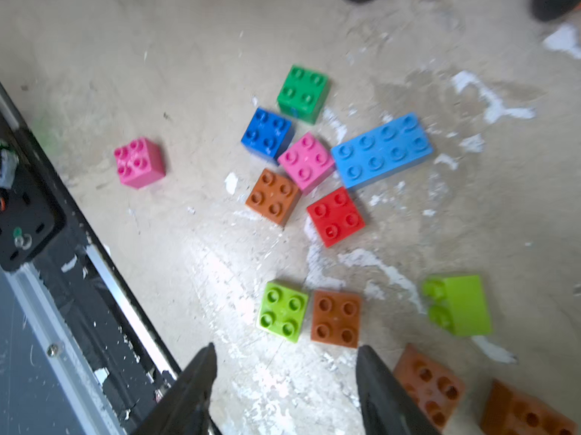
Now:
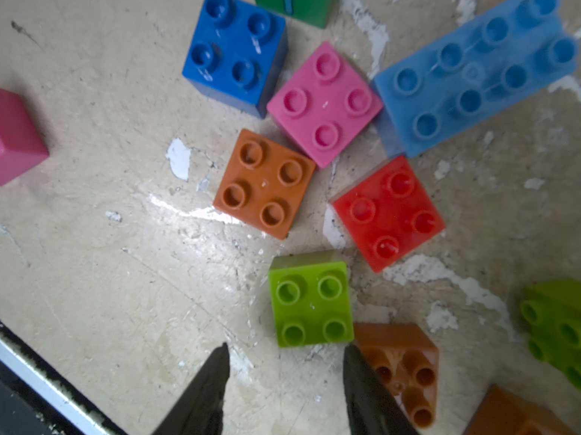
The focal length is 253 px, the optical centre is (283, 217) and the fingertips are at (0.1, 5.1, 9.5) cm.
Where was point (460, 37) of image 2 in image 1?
[371, 134]
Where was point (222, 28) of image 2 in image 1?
[261, 123]
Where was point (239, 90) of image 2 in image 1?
[266, 150]
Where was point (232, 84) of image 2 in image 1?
[263, 147]
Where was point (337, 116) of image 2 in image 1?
[310, 164]
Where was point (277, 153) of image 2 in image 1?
[280, 179]
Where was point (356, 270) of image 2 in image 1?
[322, 254]
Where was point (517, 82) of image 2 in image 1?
[400, 155]
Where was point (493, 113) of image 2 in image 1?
[389, 169]
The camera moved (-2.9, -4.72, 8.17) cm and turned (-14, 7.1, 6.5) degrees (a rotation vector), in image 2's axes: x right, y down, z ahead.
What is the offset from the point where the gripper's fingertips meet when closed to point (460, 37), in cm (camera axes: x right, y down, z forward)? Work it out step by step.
Match in image 1: (371, 134)
Lens distortion: small
Without the rotation = (371, 134) rotated by (14, -7.1, -6.5) degrees = (331, 53)
Shift in x = 331 - 460 = -129 px
Pixels from centre = 331 - 283 = 48 px
Depth = (focal length * move right - pixels from centre * move ahead) / shift = (253 * (-2.9) - 48 * 8.17) / (-129) = (-733.7 - 392.16) / (-129) = -1125.86 / (-129) = 8.7 cm
Right of the camera: about 6.1 cm
Down from the camera: about -5.8 cm
From the fingertips = (right, down, depth) - fingertips = (6.1, -5.8, 8.7) - (0.1, 5.1, 9.5) = (6.0, -10.9, -0.8) cm
Between the fingers? no
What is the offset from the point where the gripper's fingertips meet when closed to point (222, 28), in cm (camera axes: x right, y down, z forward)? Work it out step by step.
Match in image 1: (261, 123)
Lens distortion: small, but non-square pixels can throw off triangulation
Depth by eye: about 9.3 cm
Right of the camera: about -2.3 cm
Down from the camera: about -6.5 cm
From the fingertips = (right, down, depth) - fingertips = (-2.3, -6.5, 9.3) - (0.1, 5.1, 9.5) = (-2.4, -11.6, -0.2) cm
Between the fingers? no
